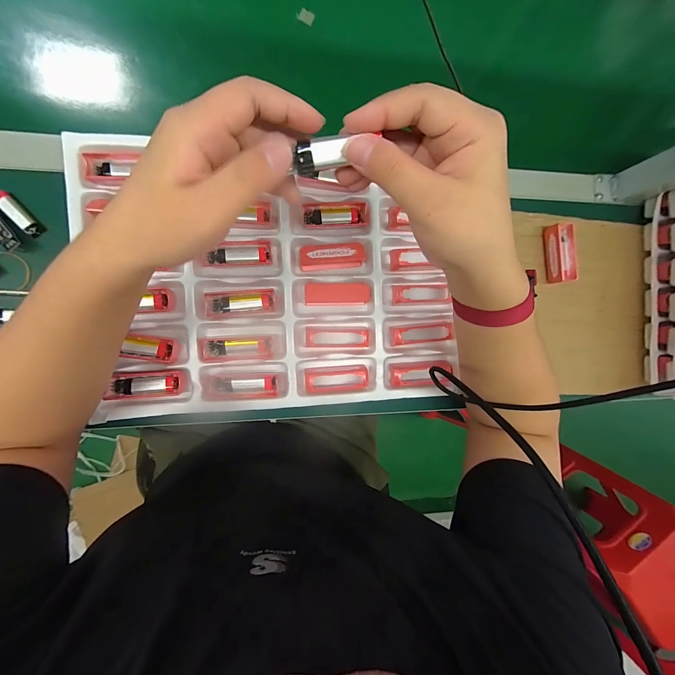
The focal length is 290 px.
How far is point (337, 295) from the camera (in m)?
0.374
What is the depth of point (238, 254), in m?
0.342
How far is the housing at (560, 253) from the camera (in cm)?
40.4
